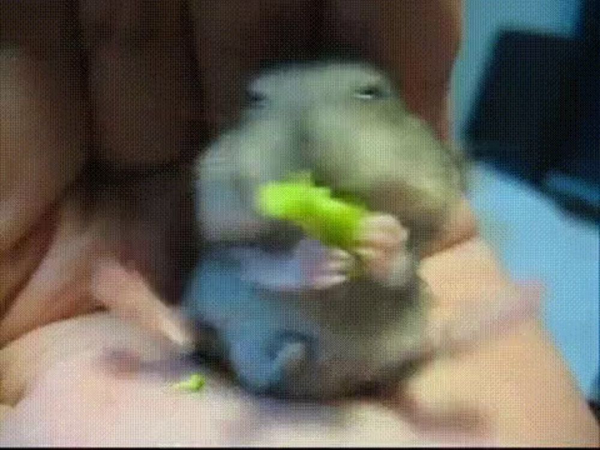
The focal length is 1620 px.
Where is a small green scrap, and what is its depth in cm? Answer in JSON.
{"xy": [312, 210], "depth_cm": 23.9}
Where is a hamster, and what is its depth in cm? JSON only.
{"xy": [303, 278], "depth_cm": 24.6}
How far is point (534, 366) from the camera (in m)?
0.267
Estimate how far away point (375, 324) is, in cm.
25.7
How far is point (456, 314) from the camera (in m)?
0.272
